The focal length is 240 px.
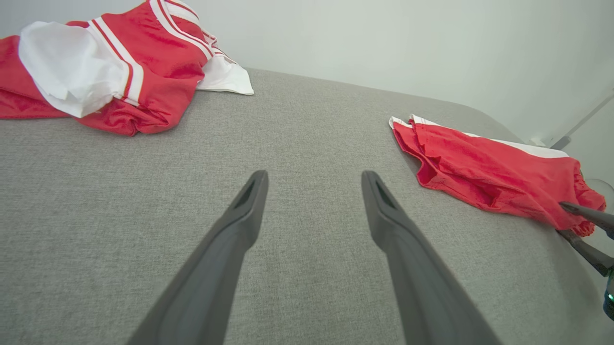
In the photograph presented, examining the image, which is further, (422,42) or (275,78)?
(422,42)

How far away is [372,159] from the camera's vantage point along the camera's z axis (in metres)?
0.286

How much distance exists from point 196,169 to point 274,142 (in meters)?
0.086

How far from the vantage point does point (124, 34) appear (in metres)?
0.256

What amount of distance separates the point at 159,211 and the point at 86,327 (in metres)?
0.080

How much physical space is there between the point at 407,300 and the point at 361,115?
0.323m

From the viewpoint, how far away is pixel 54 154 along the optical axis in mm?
184

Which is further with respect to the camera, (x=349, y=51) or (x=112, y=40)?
(x=349, y=51)

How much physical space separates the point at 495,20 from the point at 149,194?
0.856 m

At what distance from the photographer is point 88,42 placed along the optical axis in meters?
0.223

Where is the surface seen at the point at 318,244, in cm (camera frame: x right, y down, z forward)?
(0.9, 6.8, 19.7)

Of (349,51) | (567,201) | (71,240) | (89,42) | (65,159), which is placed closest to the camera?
(71,240)

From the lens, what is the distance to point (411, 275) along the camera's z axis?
0.198 feet

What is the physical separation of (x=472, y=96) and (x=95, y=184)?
961mm

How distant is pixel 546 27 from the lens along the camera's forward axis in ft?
2.080

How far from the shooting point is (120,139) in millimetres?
210

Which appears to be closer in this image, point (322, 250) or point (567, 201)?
point (322, 250)

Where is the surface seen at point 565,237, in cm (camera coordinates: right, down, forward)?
(35.8, 10.3, 30.5)

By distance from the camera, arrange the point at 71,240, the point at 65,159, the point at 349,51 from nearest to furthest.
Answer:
the point at 71,240
the point at 65,159
the point at 349,51

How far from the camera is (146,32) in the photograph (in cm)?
26.7

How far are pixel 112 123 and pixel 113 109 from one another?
0.012m

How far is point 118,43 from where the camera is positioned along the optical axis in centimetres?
25.1

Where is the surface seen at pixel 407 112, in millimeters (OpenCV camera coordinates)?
(181, -93, 420)
